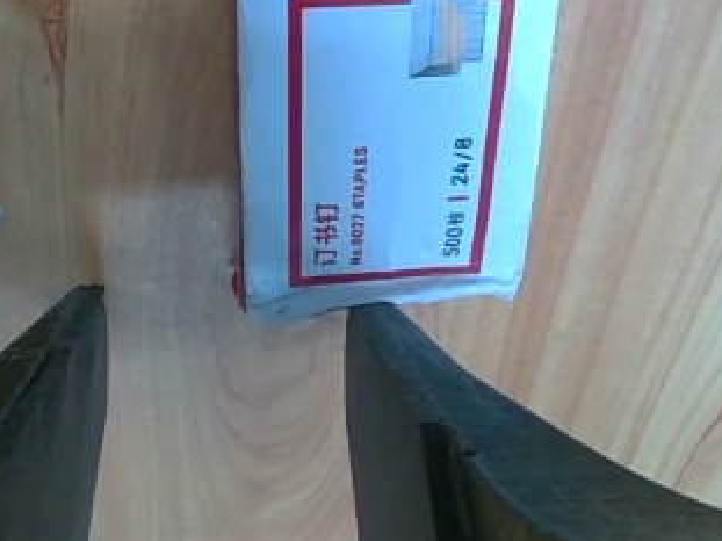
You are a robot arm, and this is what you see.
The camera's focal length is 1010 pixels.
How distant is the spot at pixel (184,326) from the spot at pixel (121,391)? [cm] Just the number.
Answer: 1.7
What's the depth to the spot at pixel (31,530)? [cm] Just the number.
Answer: 8.6
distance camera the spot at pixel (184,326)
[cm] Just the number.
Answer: 15.4
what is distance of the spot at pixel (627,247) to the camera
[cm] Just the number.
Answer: 16.0
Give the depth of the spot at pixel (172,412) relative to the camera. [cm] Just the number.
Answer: 16.4
